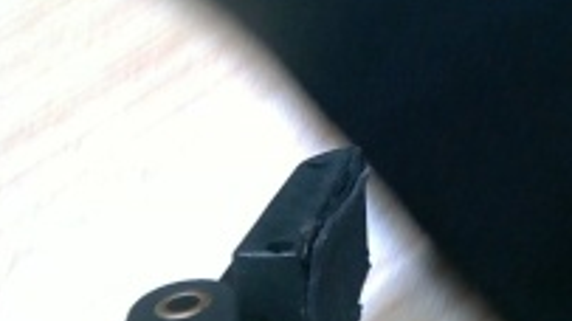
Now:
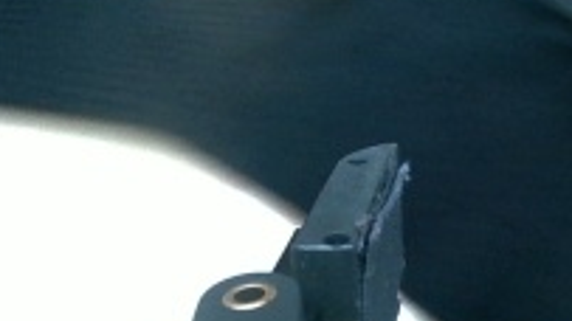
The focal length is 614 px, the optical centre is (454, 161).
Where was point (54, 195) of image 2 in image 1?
[35, 135]
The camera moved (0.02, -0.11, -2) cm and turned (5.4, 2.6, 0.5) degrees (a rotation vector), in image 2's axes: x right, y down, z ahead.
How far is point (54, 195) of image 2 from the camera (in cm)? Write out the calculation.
In image 1: (35, 135)
Lens distortion: small
Without the rotation = (35, 135) rotated by (-5.4, -2.6, -0.5) degrees = (-7, 197)
Disparity in x = -7 - 54 = -61 px
Pixels from centre = -7 - 454 = -461 px
Depth = (focal length × move right - pixels from centre × move ahead) / disparity = (614 × 0.02 - (-461) × (-2)) / (-61) = (12.28 - 922) / (-61) = -909.72 / (-61) = 14.9 cm
